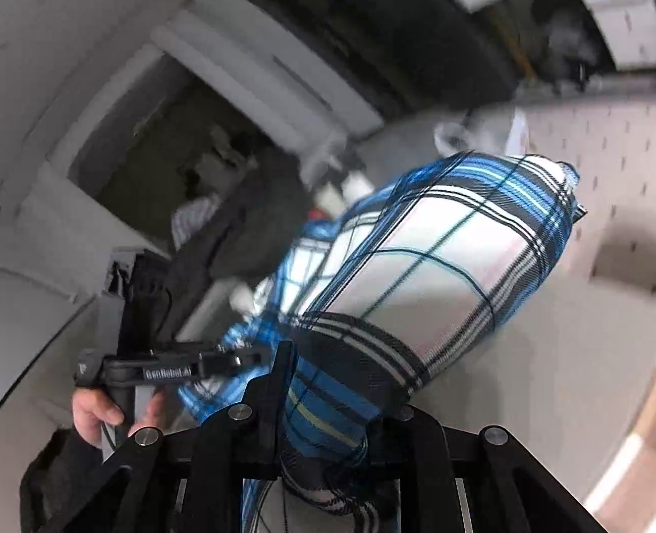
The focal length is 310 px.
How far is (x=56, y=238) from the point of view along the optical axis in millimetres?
1994

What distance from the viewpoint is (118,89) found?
189.9 cm

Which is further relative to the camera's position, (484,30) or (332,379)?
(484,30)

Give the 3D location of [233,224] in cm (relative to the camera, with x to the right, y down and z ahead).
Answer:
(-44.8, -20.2, 143.5)

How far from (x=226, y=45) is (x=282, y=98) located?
2.345ft

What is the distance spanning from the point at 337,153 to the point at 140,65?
2.149 meters

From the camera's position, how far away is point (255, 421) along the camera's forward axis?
8.0cm

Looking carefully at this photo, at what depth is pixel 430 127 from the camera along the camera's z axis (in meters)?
1.681

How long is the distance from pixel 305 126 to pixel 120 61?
181.0 centimetres

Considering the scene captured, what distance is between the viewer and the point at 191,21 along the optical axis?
187.4 cm

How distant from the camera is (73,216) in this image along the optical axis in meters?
2.027

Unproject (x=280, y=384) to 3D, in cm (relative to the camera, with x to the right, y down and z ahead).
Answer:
(-1.6, 4.0, 9.8)

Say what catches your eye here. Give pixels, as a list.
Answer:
- checked cloth [446, 265]

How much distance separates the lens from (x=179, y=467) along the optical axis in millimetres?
64

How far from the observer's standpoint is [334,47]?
1747mm

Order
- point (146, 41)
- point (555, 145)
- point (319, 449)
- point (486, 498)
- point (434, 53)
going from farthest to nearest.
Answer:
1. point (146, 41)
2. point (434, 53)
3. point (555, 145)
4. point (319, 449)
5. point (486, 498)

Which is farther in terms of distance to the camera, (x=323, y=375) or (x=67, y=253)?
(x=67, y=253)

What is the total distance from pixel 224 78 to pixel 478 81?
6.381 feet
